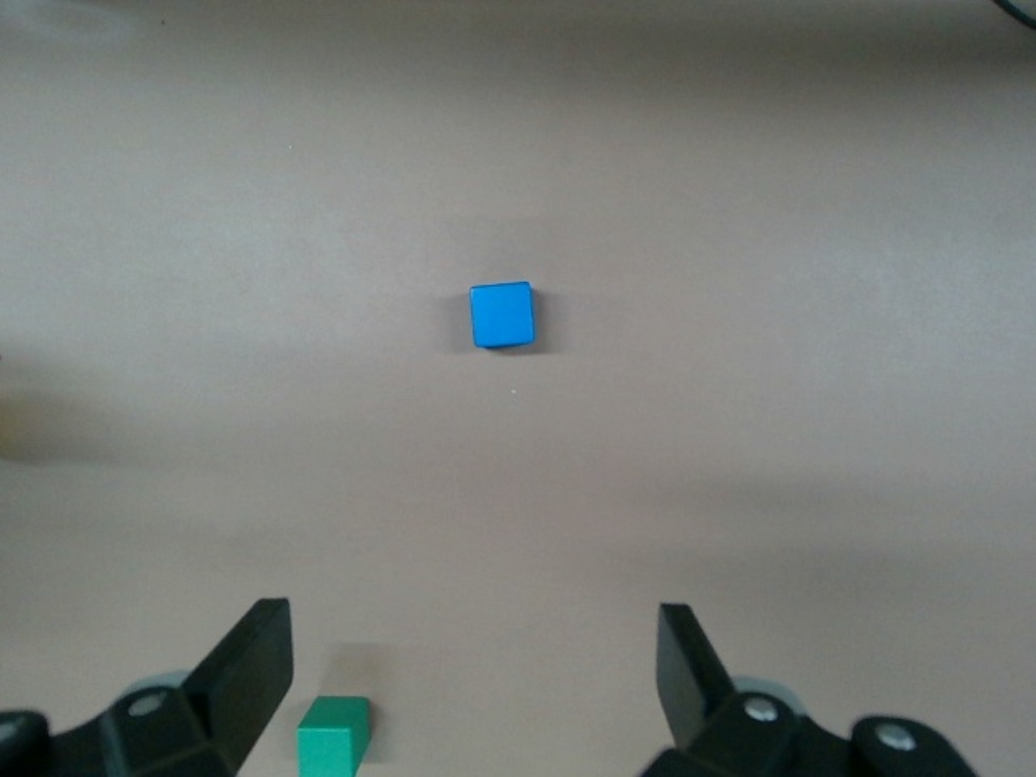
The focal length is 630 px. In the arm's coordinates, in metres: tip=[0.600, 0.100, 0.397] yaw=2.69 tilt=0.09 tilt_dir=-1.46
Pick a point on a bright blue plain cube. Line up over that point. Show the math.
Bright blue plain cube: pixel (502, 306)
Going straight down, the gripper lands at: (527, 437)
Offset right in the picture ~ -0.017 m
Offset up in the picture ~ 0.113 m
Picture right, in the arm's axes = (cos(yaw), sin(yaw)) = (cos(2.69), sin(2.69)) = (-0.900, 0.436)
Picture up, in the arm's axes = (-sin(yaw), cos(yaw)) = (-0.436, -0.900)
Move = offset right * picture right + offset up * picture up = -0.017 * (-0.900, 0.436) + 0.113 * (-0.436, -0.900) = (-0.034, -0.109) m
New position = tip + move = (0.600, 0.100) + (-0.034, -0.109) = (0.566, -0.009) m
Length of the move = sqrt((-0.034)**2 + (-0.109)**2) = 0.114 m
Already lined up (within 0.02 m)? 0.114 >= 0.02, so no
